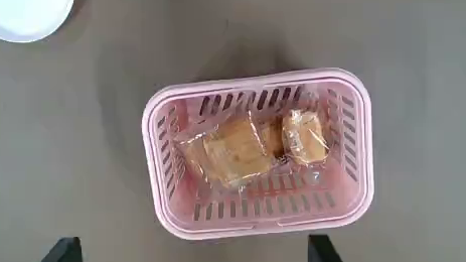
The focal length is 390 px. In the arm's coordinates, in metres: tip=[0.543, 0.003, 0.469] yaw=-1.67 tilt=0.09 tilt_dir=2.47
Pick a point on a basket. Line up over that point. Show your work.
Basket: at (257, 152)
Spot straight below the gripper: (229, 80)
Offset right in the image ≈ 0.038 m
Offset up in the image ≈ -0.075 m
Image right, in the arm's axes = (cos(yaw), sin(yaw)) = (cos(-1.67), sin(-1.67)) = (-0.099, -0.995)
Image up, in the arm's axes = (-sin(yaw), cos(yaw)) = (0.995, -0.099)
Move = offset right × image right + offset up × image up = 0.038 × (-0.099, -0.995) + (-0.075) × (0.995, -0.099) = (-0.078, -0.030) m
Goal = tip + move = (0.543, 0.003) + (-0.078, -0.030) = (0.465, -0.027) m
Length of the move = √((-0.078)² + (-0.030)²) = 0.084 m
Lined up before moving (within 0.02 m)? 0.084 ≥ 0.02, so no
